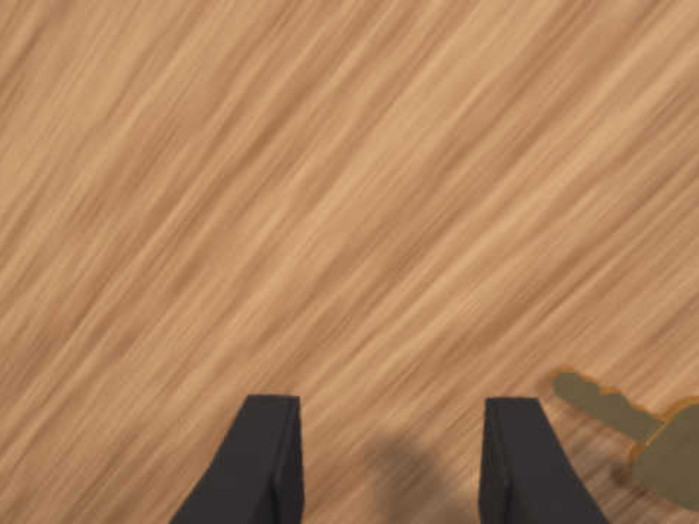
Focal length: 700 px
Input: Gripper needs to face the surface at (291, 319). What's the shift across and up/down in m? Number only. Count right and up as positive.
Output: -0.021, +0.013
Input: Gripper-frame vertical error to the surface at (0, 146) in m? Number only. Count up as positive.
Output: +0.049
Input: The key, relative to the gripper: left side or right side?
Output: right
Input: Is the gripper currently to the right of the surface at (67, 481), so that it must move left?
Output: yes
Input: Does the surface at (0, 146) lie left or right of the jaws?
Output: left
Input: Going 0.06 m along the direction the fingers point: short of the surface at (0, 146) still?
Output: no
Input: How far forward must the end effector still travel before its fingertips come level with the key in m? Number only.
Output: 0.022
